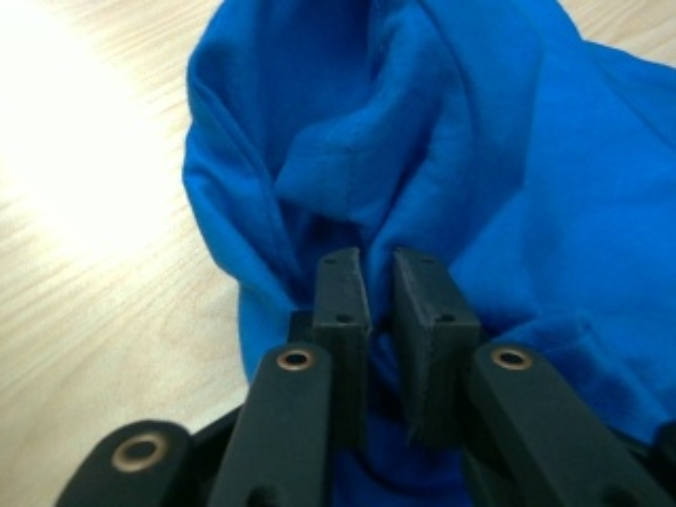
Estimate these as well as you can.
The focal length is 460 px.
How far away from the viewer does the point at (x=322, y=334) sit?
7.8 centimeters
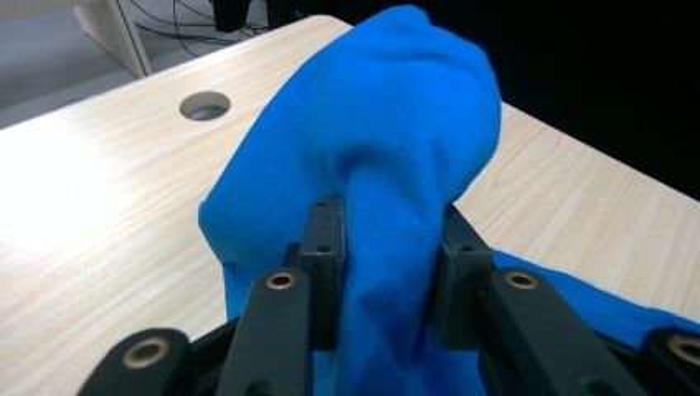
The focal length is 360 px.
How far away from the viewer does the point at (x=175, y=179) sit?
29.4 centimeters
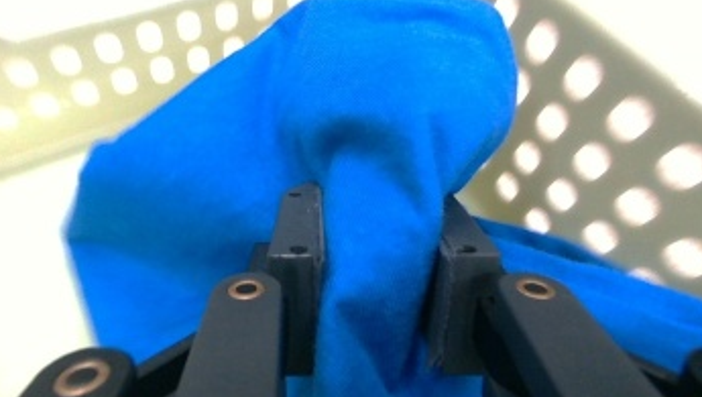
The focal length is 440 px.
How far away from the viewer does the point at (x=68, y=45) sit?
14.5 centimeters
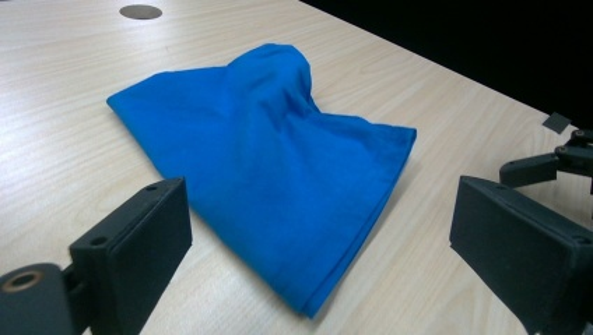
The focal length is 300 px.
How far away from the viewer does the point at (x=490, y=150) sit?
29.6 centimeters
